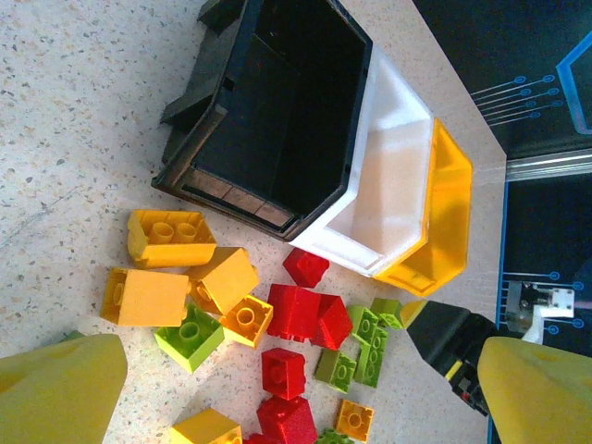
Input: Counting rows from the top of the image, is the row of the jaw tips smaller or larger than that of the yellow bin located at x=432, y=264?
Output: Larger.
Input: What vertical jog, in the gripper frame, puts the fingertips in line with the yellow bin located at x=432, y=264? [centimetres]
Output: Down 17.9 cm.
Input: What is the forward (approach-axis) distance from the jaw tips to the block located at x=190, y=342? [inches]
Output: 4.0 in.
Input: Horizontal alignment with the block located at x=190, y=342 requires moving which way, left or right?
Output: Left.
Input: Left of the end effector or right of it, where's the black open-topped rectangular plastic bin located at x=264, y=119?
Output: Left.
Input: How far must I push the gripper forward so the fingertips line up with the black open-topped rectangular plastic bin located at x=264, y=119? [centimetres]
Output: 25.4 cm.
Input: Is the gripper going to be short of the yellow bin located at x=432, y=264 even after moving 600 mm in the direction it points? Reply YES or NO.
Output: NO.
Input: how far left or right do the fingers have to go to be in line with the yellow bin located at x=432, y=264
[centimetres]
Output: Right 16.4 cm.
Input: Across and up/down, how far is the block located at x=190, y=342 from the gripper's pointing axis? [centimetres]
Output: Left 7.1 cm / down 10.2 cm.
